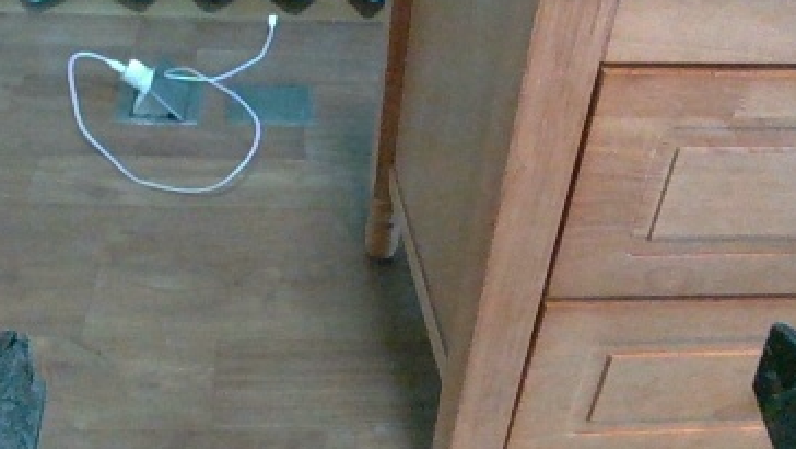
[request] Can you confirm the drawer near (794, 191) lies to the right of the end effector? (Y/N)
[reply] Y
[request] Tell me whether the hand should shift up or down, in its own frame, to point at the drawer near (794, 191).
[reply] down
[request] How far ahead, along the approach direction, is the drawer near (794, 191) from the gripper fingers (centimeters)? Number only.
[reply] 32.7
